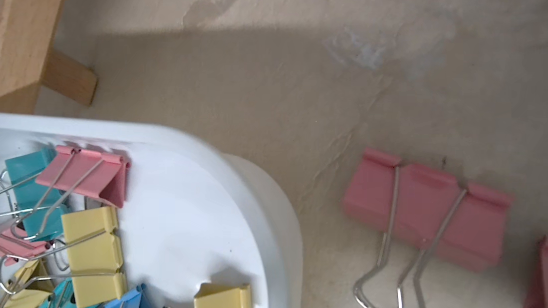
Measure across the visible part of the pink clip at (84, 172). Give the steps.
True size ≈ 2.5 cm
Endpoints: (78, 193), (91, 150)
Size in the image = sqrt((91 - 78)^2 + (193 - 150)^2) = 45 px
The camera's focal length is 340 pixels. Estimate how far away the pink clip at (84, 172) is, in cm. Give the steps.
Distance from the camera = focal length * true size / size in the image = 340 * 2.5 / 45 = 18.9 cm
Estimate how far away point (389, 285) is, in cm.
14.1
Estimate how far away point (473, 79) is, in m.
0.12
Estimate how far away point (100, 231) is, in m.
0.19
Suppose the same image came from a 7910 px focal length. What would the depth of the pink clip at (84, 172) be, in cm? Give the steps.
Distance from the camera = focal length * true size / size in the image = 7910 * 2.5 / 45 = 439.4 cm
